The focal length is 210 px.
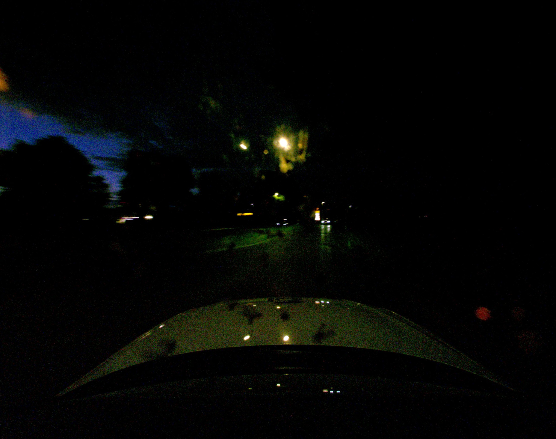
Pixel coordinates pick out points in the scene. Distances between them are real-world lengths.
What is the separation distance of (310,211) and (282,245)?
2367 inches

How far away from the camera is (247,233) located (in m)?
13.3

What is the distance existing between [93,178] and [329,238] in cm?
2978

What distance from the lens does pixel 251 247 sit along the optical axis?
10240 mm

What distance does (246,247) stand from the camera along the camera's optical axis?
10.4 meters

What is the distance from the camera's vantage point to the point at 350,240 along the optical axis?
10.4 meters

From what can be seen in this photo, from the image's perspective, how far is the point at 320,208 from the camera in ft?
251

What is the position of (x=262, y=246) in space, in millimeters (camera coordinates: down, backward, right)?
(1442, -10759, -1030)

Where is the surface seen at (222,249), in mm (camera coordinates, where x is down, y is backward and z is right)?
(1415, -9648, -2728)

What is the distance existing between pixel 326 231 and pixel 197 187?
1140 inches

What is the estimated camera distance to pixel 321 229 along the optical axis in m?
26.7

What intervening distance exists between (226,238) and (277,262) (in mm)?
4971

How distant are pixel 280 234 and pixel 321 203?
61.7 meters

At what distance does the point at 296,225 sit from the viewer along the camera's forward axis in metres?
26.1

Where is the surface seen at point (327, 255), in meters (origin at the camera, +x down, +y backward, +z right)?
(1.50, -8.56, 1.89)

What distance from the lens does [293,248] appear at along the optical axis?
33.8ft

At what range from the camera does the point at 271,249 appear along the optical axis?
9884mm
